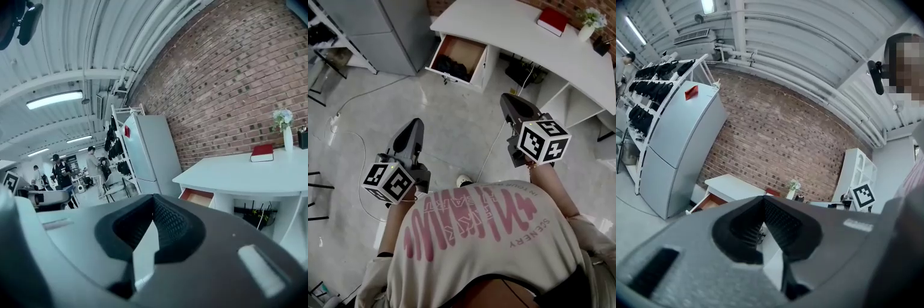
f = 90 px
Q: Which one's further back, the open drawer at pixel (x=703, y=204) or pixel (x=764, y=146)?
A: Pixel (x=764, y=146)
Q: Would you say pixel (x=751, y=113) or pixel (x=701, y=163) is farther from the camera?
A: Pixel (x=751, y=113)
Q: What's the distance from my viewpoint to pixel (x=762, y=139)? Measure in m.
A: 1.32 m
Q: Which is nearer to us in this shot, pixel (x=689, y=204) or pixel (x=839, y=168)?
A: Pixel (x=689, y=204)
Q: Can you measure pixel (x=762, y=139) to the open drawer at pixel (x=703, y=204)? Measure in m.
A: 1.07 m
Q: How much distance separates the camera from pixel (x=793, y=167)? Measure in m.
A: 1.35 m
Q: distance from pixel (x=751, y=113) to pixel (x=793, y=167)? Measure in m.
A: 1.06 m
